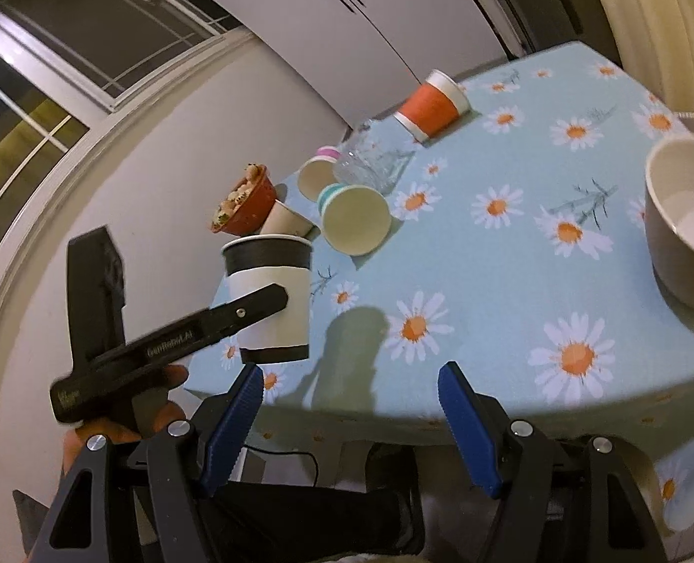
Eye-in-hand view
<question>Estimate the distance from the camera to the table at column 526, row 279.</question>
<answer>199 millimeters</answer>
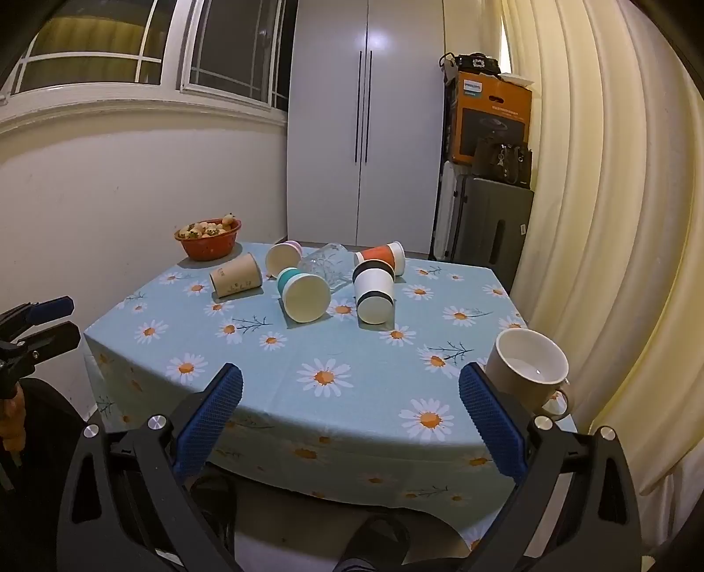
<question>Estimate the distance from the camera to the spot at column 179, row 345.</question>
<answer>339 millimeters</answer>
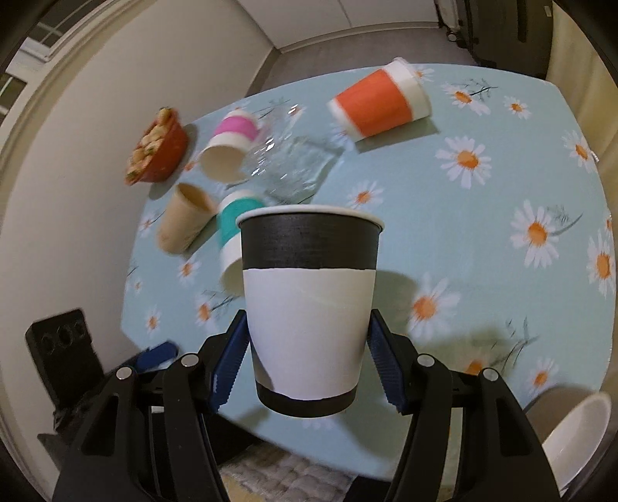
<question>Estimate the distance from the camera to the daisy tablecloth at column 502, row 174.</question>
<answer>160 millimeters</answer>
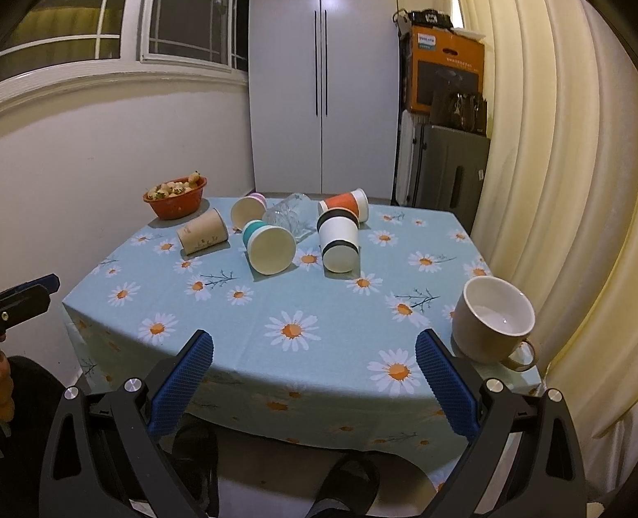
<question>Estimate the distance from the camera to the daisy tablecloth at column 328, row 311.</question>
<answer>322 millimeters</answer>
